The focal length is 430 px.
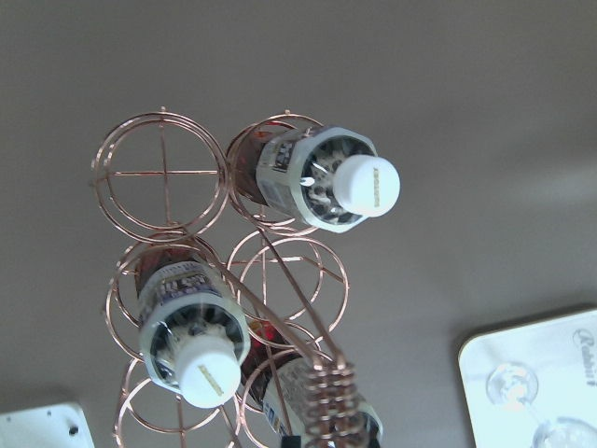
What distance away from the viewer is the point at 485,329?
22.51 inches

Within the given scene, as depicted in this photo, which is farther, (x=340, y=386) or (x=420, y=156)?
(x=420, y=156)

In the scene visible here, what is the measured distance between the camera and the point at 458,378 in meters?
0.577

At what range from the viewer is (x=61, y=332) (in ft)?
1.819

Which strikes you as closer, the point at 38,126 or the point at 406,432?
the point at 38,126

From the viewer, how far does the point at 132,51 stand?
20.64 inches

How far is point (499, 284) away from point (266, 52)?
1.370 feet

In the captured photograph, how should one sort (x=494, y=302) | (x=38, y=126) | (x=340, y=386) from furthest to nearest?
(x=494, y=302) > (x=38, y=126) > (x=340, y=386)

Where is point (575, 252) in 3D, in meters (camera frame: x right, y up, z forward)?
(0.360, -0.034, 0.564)

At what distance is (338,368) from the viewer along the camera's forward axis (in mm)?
243

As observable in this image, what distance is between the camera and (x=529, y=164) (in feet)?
1.810

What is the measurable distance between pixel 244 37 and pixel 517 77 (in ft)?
1.119

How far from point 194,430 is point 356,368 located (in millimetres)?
230

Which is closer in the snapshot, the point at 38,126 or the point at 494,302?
the point at 38,126

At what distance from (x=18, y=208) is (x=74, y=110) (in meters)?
0.141

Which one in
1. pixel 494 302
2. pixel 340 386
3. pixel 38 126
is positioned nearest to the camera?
pixel 340 386

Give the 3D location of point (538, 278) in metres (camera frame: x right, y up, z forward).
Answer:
(0.313, -0.068, 0.567)

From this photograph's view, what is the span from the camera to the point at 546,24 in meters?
0.535

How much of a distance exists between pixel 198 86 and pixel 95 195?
0.185m

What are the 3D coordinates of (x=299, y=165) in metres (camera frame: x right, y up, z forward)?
(0.001, 0.040, 0.282)

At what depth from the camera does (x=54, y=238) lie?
1.782 feet

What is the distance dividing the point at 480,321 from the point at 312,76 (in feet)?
1.256

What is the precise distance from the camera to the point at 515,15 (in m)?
0.533
